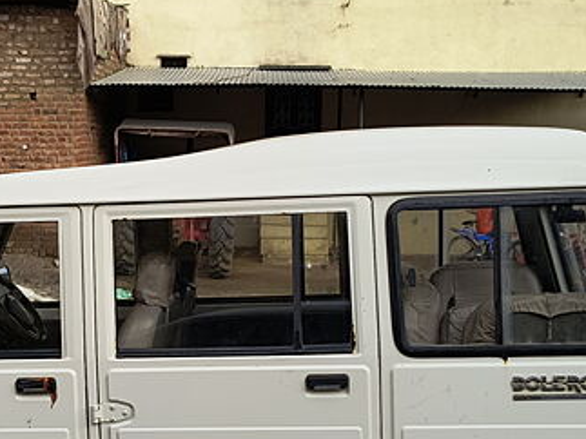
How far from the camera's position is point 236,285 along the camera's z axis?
3.51 m

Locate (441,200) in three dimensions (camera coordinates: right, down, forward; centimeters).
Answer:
(47, -6, 329)

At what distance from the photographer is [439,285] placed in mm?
3452

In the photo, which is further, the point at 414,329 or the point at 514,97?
the point at 514,97

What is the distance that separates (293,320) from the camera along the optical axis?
3.34m

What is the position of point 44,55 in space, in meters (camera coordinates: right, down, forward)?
(-3.17, -2.10, 12.69)

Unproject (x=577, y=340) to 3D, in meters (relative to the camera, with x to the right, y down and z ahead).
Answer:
(0.90, 0.39, 3.28)

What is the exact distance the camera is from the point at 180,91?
16.6 metres

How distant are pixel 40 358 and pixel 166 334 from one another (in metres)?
0.43

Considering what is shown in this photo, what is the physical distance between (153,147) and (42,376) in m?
11.9

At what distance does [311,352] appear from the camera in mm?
3270

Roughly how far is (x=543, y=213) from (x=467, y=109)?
14.4m

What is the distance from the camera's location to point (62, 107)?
42.0 ft

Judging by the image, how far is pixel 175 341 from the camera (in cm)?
335

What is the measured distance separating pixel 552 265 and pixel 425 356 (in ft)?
1.67

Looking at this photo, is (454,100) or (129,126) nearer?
(129,126)

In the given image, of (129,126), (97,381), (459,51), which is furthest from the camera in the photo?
(459,51)

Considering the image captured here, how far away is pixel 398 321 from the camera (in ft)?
10.7

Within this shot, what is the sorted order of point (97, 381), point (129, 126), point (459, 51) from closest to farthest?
point (97, 381), point (129, 126), point (459, 51)

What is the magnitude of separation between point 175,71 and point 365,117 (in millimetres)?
3552

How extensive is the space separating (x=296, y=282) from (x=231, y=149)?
19.6 inches

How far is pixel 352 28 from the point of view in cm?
1663

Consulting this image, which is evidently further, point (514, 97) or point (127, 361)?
point (514, 97)
